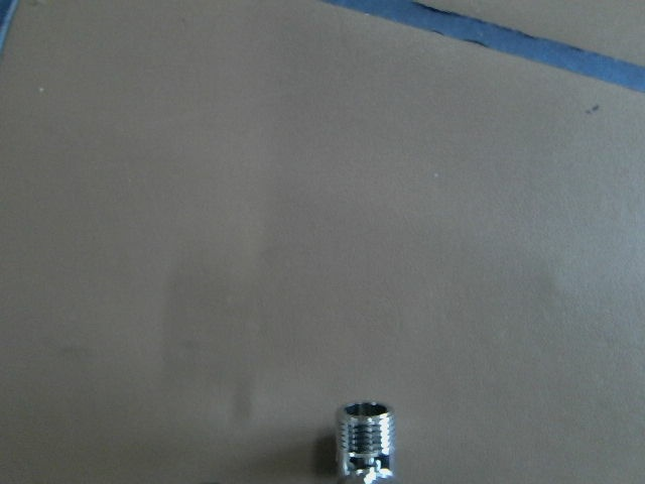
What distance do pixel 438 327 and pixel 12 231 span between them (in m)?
0.179

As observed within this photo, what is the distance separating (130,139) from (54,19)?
6.0 cm

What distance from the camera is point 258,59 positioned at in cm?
19.1

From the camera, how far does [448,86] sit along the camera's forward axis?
7.46 inches

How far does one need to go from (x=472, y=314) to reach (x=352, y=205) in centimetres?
6.5

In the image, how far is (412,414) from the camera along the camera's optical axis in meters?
0.188

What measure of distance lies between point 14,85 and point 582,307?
0.820 ft

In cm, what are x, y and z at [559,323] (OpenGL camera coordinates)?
(9.5, -3.3, -18.7)

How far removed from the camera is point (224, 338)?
190 millimetres

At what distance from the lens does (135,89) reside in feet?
0.631

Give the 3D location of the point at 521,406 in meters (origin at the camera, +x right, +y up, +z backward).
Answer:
(0.079, -0.067, -0.187)

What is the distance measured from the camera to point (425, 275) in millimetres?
189

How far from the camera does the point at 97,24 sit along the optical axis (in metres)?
0.193

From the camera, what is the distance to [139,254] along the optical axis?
7.52 inches

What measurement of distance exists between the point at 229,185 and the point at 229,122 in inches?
1.01

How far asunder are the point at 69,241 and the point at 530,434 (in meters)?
0.203

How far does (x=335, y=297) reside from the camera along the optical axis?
0.189m

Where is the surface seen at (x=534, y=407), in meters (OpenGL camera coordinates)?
(0.085, -0.067, -0.187)
